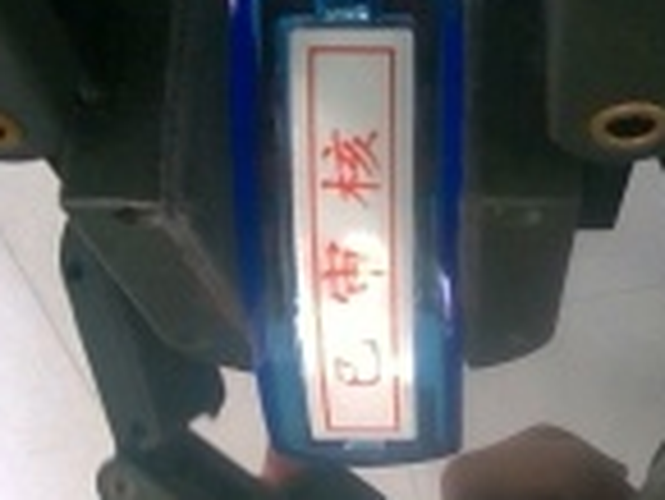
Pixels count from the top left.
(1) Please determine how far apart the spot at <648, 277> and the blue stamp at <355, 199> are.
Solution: 237 millimetres
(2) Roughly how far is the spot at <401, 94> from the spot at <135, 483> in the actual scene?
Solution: 96 millimetres
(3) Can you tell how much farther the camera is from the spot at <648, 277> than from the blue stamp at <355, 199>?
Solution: 216 millimetres
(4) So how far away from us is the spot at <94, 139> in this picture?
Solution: 79 millimetres
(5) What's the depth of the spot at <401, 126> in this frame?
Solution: 89 millimetres
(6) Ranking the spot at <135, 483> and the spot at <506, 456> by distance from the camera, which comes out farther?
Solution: the spot at <506, 456>
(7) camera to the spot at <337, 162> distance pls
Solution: 90 millimetres
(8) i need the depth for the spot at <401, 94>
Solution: 89 millimetres
